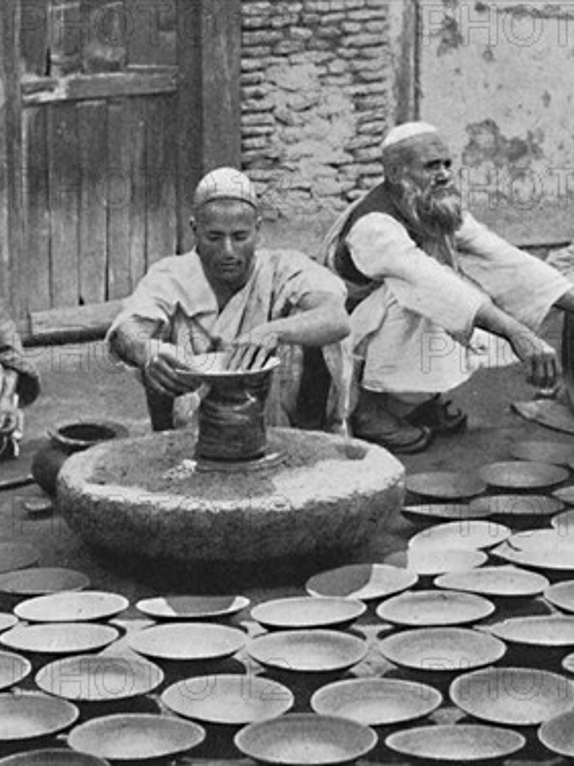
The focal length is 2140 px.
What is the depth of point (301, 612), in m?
7.043
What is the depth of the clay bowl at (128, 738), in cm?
611.7
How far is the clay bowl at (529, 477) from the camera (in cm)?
875.0
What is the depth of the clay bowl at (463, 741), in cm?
606.6
